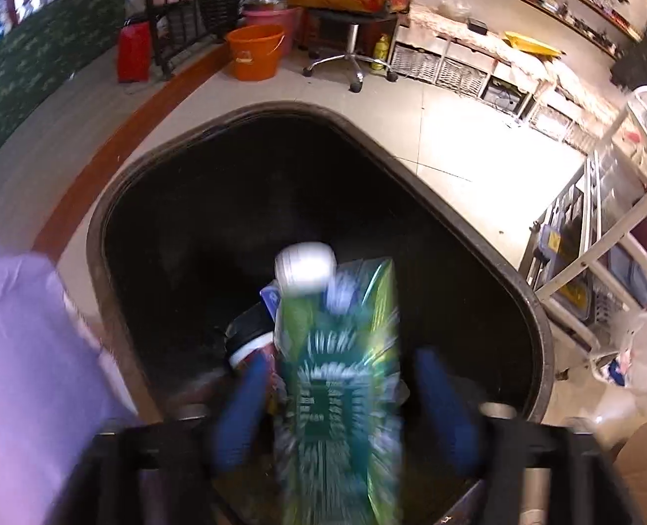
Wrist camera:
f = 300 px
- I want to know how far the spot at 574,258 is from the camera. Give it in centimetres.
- 54.1 centimetres.
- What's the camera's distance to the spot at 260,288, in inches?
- The spot at 260,288 sits about 15.9 inches away.
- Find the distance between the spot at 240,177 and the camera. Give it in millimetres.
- I'd say 251 millimetres.
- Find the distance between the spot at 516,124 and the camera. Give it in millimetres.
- 1371 millimetres.
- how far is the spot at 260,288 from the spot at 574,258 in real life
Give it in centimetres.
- About 69.7 centimetres, straight-line.
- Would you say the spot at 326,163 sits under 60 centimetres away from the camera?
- Yep
